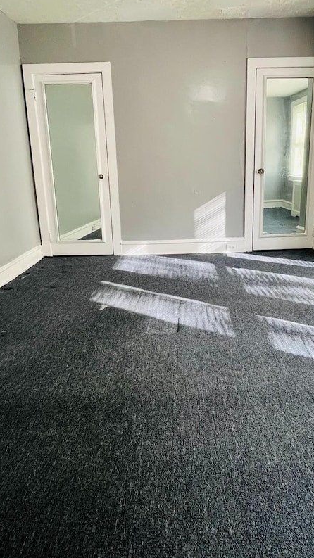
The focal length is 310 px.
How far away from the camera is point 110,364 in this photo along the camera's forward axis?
180 centimetres

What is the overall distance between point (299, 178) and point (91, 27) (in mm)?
2840

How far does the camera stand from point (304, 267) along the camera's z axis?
3.10 m

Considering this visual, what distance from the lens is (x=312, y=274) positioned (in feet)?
9.55

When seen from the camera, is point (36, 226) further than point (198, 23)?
Yes

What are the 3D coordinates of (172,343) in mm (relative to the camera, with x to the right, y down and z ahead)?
(99, 369, 1948)

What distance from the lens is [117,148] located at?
3.40m

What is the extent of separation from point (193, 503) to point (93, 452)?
412 millimetres

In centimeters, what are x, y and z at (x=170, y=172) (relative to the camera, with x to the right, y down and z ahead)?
(16, -125, 345)

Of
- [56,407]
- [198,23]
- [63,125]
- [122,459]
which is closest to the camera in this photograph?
[122,459]

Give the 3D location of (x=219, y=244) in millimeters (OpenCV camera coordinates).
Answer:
(757, -438, 3683)

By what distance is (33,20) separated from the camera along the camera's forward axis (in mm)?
2979

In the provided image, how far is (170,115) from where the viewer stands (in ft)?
10.7

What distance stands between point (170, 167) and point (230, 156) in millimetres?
697

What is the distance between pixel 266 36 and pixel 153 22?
4.00 feet

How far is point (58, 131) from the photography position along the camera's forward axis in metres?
3.48

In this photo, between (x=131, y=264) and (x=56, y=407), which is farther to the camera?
(x=131, y=264)

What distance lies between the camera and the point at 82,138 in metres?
3.47

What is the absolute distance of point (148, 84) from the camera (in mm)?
3172

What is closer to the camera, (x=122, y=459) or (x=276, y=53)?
(x=122, y=459)

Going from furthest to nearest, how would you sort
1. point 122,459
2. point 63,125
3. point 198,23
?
point 63,125 > point 198,23 > point 122,459

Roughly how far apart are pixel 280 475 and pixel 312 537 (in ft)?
0.63

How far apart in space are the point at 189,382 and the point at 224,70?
318cm
